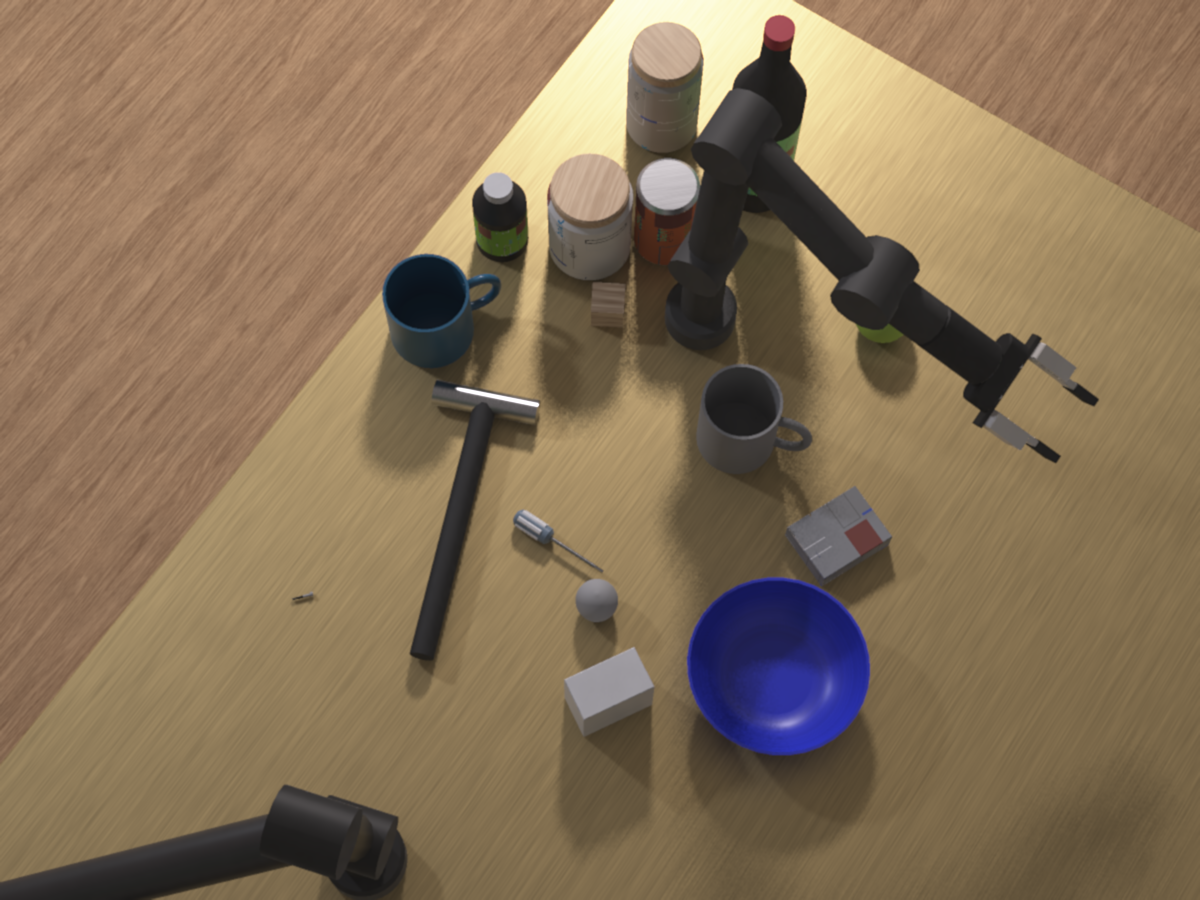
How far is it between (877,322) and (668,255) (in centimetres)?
40.7

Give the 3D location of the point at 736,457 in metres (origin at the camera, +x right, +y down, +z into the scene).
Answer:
(0.138, 0.008, 2.011)

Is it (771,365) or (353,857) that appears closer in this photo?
(353,857)

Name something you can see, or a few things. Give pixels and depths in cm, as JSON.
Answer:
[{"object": "jar", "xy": [664, 87], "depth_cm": 206.7}, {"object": "bottle", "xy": [500, 218], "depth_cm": 206.0}]

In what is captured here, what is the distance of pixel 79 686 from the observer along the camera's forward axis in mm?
1967

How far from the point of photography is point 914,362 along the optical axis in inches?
82.75

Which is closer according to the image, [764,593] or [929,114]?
[764,593]

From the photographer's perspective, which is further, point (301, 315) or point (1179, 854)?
point (301, 315)

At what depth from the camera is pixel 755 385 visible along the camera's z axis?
2.03 meters

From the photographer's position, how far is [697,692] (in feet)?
6.31

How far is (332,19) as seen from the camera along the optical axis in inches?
118.59

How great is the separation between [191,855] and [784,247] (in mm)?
934

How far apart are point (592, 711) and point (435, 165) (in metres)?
1.25

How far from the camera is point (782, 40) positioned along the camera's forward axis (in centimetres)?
189.4

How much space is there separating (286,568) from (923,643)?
647 mm

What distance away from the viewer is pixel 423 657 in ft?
6.46

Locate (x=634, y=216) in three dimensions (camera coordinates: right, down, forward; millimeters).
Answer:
(38, -254, 2163)

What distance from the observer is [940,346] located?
1785 mm
